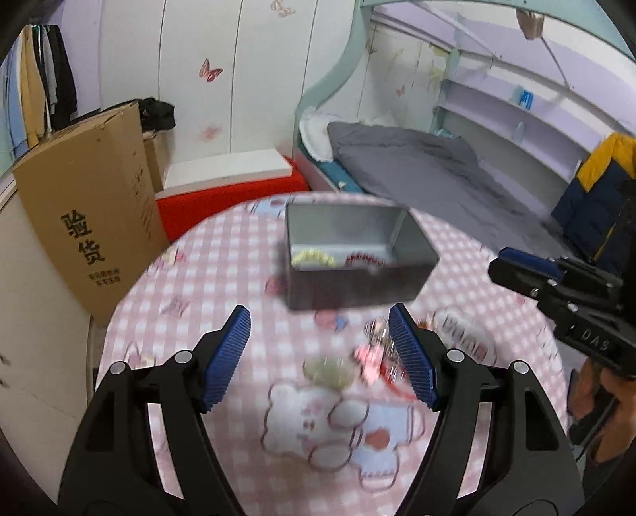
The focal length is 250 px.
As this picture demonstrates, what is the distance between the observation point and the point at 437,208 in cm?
84.1

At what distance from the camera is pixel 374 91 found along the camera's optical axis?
132.9 cm

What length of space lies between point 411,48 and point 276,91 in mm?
970

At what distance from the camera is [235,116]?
3.747 ft

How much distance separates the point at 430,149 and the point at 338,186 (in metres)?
0.682

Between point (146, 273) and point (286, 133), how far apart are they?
1.301 meters

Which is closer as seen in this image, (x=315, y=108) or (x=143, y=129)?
(x=143, y=129)

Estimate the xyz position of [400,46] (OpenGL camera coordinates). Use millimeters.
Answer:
(524, 1284, -1141)

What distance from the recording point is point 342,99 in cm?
130.6

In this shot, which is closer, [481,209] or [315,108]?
[481,209]

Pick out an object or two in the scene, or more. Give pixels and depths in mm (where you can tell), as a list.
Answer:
- greenish pendant [329,371]: 191 mm
- round pink-checked table [223,278]: 250 mm
- dark red bead bracelet [364,258]
- pale bead bracelet [312,258]

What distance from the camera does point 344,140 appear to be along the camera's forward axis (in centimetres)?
114.5

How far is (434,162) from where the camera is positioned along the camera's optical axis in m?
1.169

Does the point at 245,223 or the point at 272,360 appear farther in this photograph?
the point at 245,223

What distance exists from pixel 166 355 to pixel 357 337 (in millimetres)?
179

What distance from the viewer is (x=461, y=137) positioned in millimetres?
1529

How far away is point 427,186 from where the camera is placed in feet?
3.126

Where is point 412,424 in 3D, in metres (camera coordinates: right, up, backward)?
(0.079, -0.152, -0.155)
